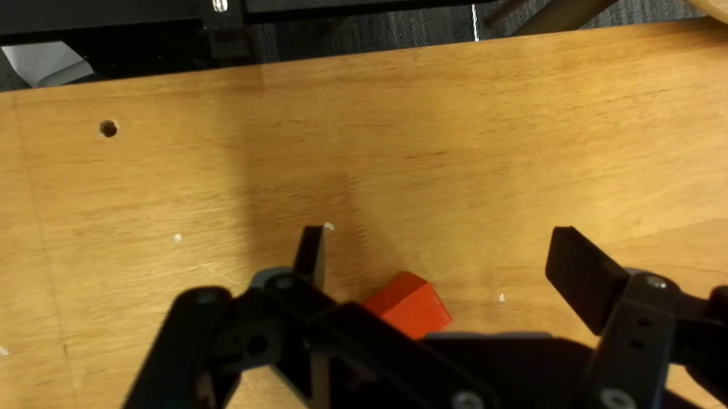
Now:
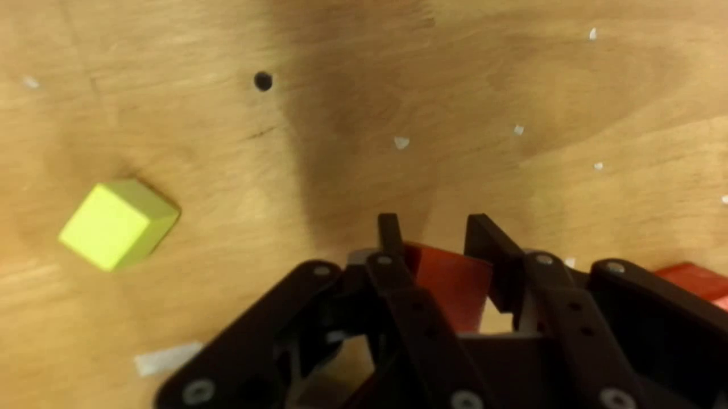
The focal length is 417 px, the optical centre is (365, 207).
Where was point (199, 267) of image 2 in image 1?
out of view
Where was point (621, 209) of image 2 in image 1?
out of view
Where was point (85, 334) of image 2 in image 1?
out of view
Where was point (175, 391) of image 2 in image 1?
on the gripper
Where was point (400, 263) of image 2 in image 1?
on the gripper
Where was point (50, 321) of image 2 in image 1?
out of view
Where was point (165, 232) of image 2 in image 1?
out of view
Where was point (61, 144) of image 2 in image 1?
out of view
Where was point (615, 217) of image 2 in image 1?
out of view
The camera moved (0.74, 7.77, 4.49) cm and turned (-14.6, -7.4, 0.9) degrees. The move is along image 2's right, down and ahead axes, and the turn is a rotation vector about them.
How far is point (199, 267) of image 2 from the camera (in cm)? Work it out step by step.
In image 1: out of view, so can't triangulate
Depth by eye ≈ 22.9 cm
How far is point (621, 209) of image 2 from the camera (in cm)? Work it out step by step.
In image 1: out of view, so can't triangulate
Depth by eye ≈ 23.5 cm
